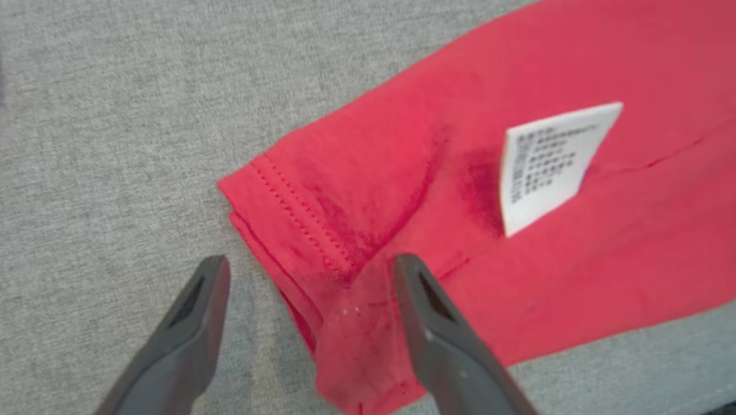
distance from the spot at pixel column 28, row 239 to the spot at pixel column 126, row 25?
Options: 4.1 cm | 7.6 cm
Answer:
7.6 cm
distance from the spot at pixel column 669, row 331 to the spot at pixel column 566, row 377?
Options: 4.6 cm | 2.2 cm | 3.2 cm
Answer:
4.6 cm
distance from the spot at pixel column 174, row 387 to the spot at pixel column 652, row 187?
Options: 25.4 cm | 41.4 cm | 15.6 cm
Answer:
15.6 cm
Give the depth of the spot at pixel column 28, row 239 relative to the camera.
Options: 16.6 cm | 11.8 cm
Answer:
11.8 cm
Estimate how far from the lens the spot at pixel column 669, row 331 is.
Options: 16.9 cm | 76.2 cm | 35.9 cm | 161.7 cm
Answer:
16.9 cm
Distance from camera: which is greater, the spot at pixel column 652, row 187 or the spot at pixel column 174, row 387?
Options: the spot at pixel column 652, row 187 | the spot at pixel column 174, row 387
Answer:
the spot at pixel column 652, row 187
